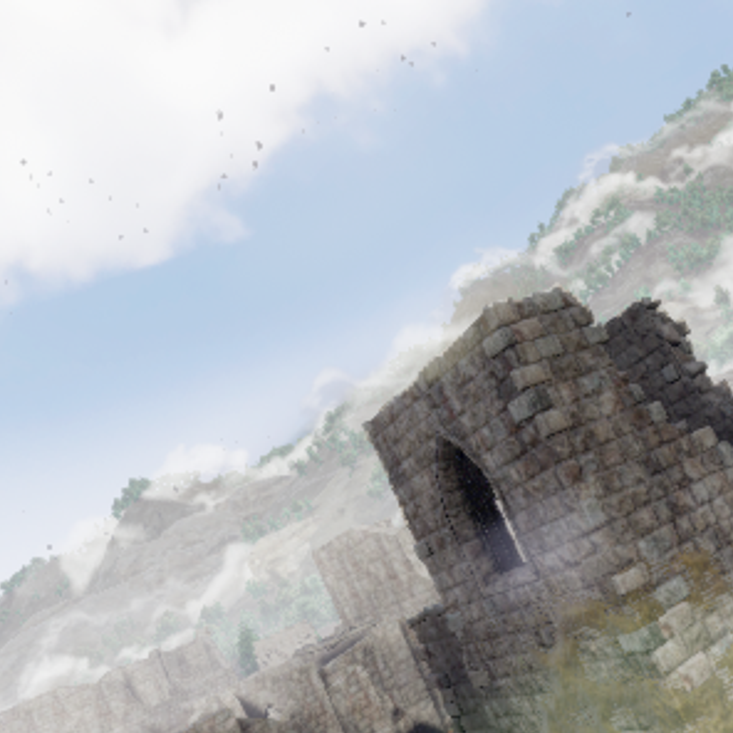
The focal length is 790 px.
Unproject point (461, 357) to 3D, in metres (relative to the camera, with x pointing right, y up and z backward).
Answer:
(1.81, 0.09, -14.29)

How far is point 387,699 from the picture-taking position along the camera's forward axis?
120 feet

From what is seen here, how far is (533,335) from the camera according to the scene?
13.3m

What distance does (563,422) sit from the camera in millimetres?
12735

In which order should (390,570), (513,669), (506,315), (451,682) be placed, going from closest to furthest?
(506,315)
(513,669)
(451,682)
(390,570)

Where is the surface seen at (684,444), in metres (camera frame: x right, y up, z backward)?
(5.80, -1.45, -13.59)

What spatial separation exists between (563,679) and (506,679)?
2026 millimetres

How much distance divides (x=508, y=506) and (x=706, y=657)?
4.22 meters

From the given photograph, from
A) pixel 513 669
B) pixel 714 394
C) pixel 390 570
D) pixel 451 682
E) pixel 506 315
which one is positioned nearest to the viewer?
pixel 506 315

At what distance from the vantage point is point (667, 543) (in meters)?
12.6

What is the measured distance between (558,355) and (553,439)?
62.2 inches

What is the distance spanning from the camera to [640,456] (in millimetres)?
13103

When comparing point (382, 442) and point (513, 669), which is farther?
point (382, 442)

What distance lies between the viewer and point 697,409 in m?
16.6

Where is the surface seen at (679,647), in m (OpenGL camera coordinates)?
(5.02, -4.52, -11.73)

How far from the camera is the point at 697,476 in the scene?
13386 millimetres

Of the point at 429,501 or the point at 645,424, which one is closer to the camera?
the point at 645,424

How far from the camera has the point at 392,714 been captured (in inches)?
1432

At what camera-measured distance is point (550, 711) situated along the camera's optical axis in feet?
47.1

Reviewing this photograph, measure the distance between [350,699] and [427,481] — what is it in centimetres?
1786

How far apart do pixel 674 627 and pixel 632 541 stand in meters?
1.52

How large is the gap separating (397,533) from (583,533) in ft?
110

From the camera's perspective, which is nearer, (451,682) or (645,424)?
(645,424)
